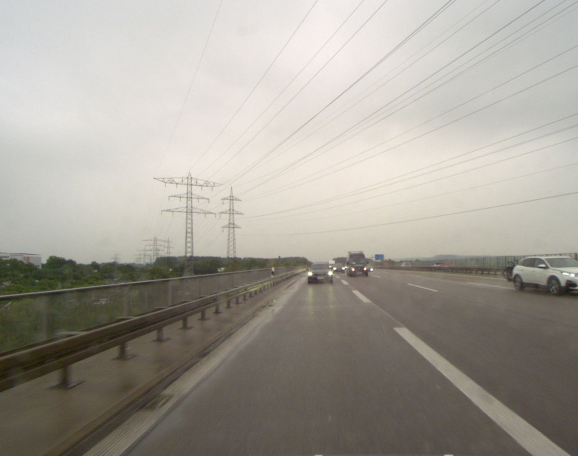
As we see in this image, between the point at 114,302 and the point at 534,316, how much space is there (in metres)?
9.97

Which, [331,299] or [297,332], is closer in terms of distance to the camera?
[297,332]

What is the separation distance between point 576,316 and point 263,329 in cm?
798

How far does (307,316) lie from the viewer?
11.7 m

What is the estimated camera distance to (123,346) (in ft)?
17.4

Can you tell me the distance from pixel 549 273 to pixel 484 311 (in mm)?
7529

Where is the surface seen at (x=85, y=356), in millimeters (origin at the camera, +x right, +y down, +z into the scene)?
(-2312, 1478, 4479)

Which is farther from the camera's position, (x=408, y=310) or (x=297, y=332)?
(x=408, y=310)

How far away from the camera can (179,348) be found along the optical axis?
23.7ft

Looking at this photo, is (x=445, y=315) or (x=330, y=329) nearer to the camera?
(x=330, y=329)

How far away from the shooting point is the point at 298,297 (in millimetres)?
18170

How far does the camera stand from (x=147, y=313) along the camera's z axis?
8786 millimetres

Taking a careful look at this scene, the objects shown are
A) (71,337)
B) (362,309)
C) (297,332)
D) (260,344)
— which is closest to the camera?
(71,337)

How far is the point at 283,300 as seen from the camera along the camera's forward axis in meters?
16.7

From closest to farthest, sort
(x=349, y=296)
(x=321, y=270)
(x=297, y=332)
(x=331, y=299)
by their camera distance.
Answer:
(x=297, y=332), (x=331, y=299), (x=349, y=296), (x=321, y=270)

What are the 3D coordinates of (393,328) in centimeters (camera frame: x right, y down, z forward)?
(245, 236, 872)

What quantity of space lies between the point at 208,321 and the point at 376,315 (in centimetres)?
469

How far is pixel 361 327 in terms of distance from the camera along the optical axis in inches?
349

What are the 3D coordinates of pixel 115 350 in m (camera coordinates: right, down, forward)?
(-2.25, 1.60, 5.08)

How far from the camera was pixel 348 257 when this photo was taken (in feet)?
144

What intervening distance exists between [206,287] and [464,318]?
8234 millimetres

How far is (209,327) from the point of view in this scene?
9.41 m

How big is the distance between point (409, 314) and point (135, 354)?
24.1 ft
